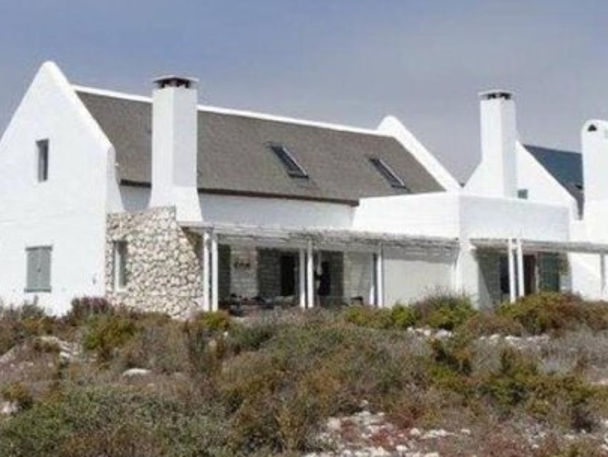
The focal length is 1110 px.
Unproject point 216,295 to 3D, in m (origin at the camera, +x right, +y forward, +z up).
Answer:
(-2.10, 26.74, -1.61)

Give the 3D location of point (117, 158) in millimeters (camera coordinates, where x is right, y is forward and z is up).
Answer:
(-4659, 27618, 1753)

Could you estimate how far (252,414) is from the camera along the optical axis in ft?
38.6

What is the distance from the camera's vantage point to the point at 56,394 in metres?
13.0

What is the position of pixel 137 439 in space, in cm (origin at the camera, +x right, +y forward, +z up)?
(-149, 983, -189)

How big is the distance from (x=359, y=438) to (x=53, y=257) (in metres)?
17.5

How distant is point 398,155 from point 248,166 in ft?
26.7

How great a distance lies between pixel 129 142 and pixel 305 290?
5958 millimetres

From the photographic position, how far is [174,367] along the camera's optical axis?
1667 cm

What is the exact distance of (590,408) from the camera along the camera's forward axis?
42.9ft

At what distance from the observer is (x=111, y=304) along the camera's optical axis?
2614 cm

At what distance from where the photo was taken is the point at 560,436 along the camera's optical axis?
12.2 meters

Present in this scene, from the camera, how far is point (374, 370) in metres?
14.2

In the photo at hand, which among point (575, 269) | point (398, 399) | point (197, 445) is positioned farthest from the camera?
point (575, 269)

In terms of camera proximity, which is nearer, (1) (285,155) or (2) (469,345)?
(2) (469,345)

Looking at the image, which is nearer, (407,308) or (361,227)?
(407,308)

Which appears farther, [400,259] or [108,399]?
[400,259]

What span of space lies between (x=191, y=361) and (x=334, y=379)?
2.93 m

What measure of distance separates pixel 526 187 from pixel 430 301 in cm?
1355

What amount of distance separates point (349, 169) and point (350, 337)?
1837 centimetres

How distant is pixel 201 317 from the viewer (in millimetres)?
23170

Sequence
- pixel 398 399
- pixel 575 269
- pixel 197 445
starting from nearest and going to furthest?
pixel 197 445 < pixel 398 399 < pixel 575 269

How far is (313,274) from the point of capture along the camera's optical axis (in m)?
29.2
